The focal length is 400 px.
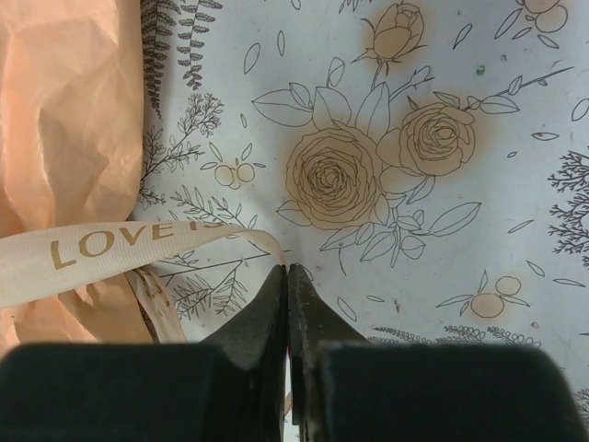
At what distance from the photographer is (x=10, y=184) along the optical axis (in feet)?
0.472

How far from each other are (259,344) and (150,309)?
12.8 centimetres

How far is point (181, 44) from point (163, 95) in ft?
0.075

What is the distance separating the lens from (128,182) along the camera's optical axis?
167mm

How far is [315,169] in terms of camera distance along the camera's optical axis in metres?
0.161

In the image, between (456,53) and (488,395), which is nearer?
(488,395)

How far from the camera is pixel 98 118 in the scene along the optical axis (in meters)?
0.146

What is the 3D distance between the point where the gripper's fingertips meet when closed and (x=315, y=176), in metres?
0.041

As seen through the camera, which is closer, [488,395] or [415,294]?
[488,395]

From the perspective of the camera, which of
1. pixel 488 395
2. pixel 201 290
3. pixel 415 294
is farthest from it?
pixel 201 290

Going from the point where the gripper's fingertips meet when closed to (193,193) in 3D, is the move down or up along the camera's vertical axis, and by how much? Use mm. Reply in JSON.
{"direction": "up", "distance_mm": 32}

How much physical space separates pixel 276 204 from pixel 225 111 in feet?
0.145

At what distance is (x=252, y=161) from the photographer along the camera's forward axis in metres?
0.169

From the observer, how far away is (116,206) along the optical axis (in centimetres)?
17.0

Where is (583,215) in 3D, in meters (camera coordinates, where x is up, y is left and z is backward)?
(0.002, -0.098, -0.135)

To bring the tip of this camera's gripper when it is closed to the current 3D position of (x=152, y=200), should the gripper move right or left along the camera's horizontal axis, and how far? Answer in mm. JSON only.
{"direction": "left", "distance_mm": 66}

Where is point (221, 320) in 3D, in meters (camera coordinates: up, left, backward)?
(-0.049, 0.036, -0.196)

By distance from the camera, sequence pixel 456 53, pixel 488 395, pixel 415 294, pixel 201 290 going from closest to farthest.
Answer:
1. pixel 488 395
2. pixel 456 53
3. pixel 415 294
4. pixel 201 290

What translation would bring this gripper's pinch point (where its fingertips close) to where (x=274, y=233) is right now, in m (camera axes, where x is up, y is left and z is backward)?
(0.015, 0.006, -0.025)

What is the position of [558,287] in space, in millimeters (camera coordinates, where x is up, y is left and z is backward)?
(-24, -96, -144)

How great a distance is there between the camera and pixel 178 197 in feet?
0.607

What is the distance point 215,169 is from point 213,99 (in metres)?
0.029

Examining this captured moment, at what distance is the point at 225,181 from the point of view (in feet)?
0.574

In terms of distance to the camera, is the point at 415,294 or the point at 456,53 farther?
the point at 415,294

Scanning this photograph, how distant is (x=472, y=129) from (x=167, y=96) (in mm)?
124

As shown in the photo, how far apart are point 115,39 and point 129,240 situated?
0.228 ft

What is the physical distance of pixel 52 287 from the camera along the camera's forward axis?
13.8 centimetres
